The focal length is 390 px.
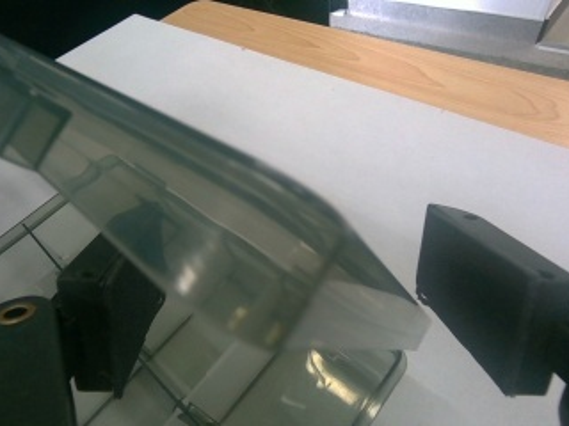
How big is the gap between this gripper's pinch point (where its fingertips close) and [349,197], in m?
0.13

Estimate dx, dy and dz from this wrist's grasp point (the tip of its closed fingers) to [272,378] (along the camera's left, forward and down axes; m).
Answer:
(0.006, 0.062, 0.069)

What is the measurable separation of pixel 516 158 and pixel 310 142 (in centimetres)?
12.6

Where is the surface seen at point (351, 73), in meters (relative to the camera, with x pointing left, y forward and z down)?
(-0.060, 0.357, -0.127)

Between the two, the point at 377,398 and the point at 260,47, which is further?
the point at 260,47

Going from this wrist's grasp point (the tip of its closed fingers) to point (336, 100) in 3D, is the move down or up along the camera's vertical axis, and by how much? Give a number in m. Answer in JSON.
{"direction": "up", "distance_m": 0.093}

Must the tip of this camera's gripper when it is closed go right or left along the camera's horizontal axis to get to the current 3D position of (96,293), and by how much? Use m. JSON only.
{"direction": "left", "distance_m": 0.032}

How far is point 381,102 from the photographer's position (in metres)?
0.29

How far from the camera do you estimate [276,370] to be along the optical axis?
17.7cm

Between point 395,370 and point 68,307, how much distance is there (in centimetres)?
10.2

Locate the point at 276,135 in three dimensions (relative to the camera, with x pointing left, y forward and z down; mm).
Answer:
(6, 283, -57)

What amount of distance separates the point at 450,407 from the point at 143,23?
0.48m

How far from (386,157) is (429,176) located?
30 millimetres

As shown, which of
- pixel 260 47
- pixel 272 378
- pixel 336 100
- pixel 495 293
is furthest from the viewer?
pixel 260 47

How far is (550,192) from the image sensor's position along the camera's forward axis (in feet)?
0.73

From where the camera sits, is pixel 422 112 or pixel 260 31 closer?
pixel 422 112

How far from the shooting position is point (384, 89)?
0.33m

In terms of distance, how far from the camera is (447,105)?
0.31 meters

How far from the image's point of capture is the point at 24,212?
0.27 meters

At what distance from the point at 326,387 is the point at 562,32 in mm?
1737

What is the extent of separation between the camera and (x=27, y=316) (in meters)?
0.06

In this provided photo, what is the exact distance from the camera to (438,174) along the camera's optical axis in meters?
0.24

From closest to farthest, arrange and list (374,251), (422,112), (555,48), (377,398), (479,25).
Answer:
(377,398) → (374,251) → (422,112) → (555,48) → (479,25)

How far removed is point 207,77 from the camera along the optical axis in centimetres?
35.0

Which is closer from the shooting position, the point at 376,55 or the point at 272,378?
the point at 272,378

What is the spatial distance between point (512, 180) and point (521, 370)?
18.5 cm

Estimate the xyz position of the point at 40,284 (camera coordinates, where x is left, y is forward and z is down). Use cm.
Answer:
(14.5, 21.9, 4.3)
